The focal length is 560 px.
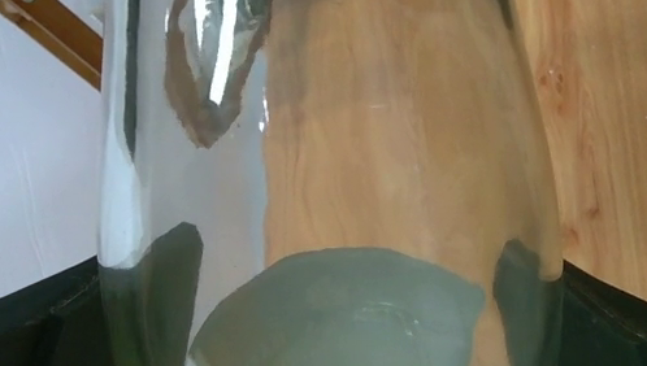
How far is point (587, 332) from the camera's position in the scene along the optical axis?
9.1 cm

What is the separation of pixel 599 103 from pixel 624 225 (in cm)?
6.5

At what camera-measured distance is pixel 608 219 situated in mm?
292

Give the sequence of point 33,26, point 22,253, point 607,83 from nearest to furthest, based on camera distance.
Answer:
point 607,83
point 33,26
point 22,253

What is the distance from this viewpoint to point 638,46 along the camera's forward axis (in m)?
0.260

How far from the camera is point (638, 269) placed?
28.2 cm

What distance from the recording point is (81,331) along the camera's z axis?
8.9cm

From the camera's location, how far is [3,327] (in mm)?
80

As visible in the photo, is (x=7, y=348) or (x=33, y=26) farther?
(x=33, y=26)

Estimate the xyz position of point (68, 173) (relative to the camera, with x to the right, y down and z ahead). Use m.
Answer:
(-0.269, -0.011, 0.604)

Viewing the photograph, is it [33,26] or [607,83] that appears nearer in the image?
[607,83]

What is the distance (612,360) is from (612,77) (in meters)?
0.233

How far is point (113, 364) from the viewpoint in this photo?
102mm

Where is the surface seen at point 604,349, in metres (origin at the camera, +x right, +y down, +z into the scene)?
(0.044, 0.026, 0.085)

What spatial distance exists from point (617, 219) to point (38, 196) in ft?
1.776

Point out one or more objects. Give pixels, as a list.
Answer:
- bottle [360,112]

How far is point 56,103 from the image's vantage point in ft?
1.962
